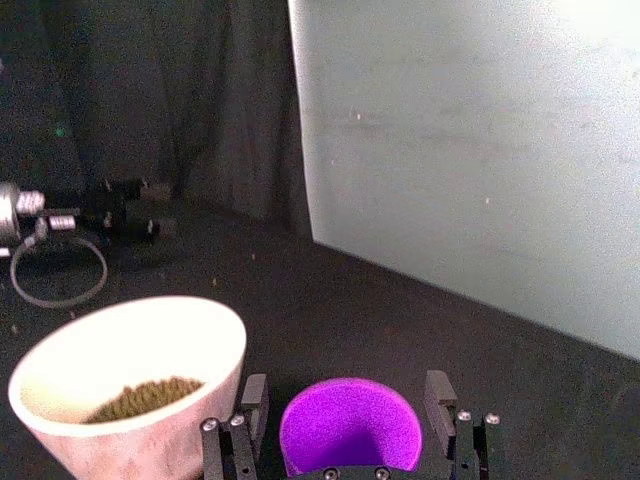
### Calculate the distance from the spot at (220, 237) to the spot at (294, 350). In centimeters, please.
33.5cm

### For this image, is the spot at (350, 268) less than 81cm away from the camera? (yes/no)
yes

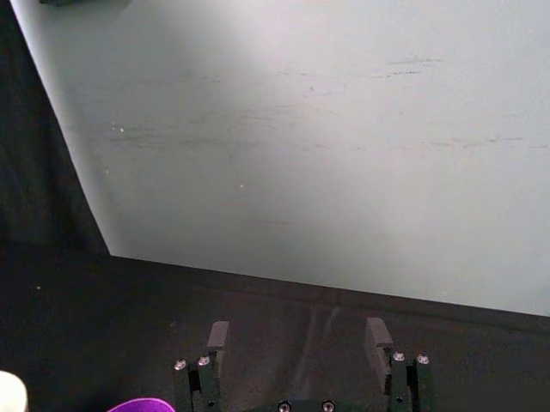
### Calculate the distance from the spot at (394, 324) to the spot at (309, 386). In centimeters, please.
12.5cm

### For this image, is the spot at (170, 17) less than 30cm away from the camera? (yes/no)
no

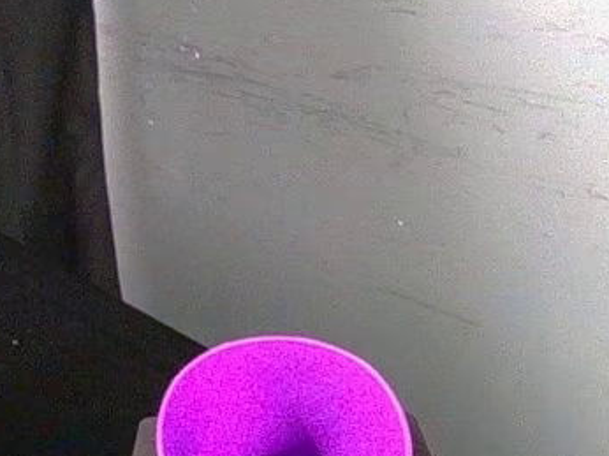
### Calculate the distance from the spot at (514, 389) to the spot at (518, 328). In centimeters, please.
7.6cm

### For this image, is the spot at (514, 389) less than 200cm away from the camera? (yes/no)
yes

